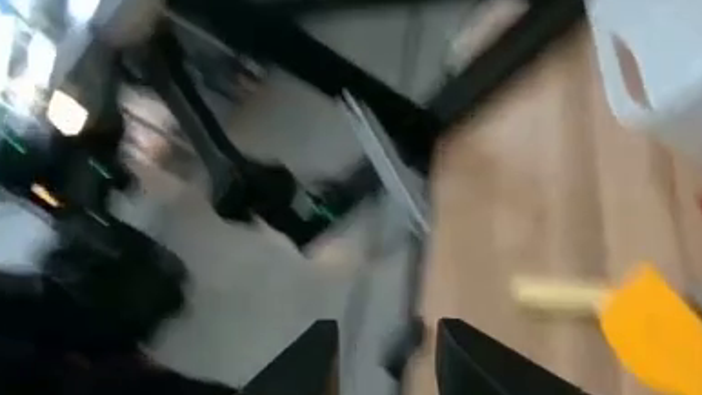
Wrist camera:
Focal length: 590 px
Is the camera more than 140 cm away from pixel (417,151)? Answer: Nope
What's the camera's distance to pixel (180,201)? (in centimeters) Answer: I'd estimate 497.7 cm.
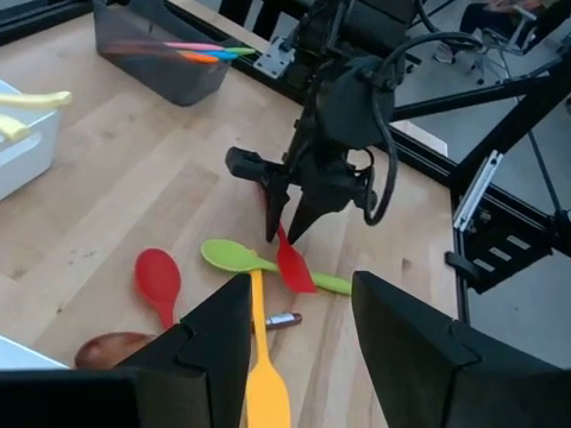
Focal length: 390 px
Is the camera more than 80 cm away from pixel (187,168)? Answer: Nope
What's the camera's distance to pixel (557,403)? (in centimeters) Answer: I'd estimate 4.1 cm.
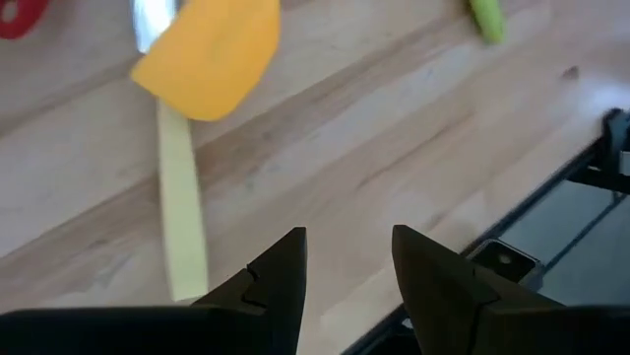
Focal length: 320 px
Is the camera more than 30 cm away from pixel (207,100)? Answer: Nope
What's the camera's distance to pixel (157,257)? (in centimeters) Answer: I'd estimate 15.8 cm.
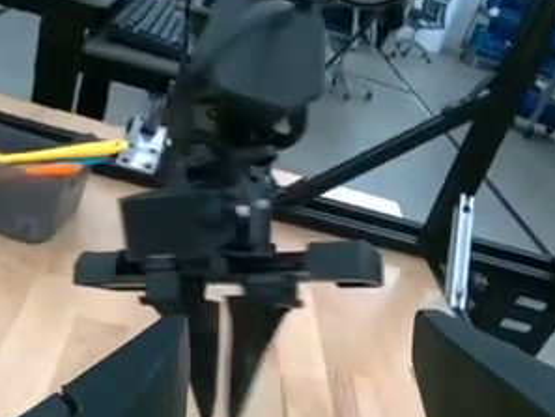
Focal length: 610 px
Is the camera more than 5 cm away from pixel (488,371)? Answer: Yep
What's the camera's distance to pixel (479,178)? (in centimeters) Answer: I'd estimate 79.5 cm.
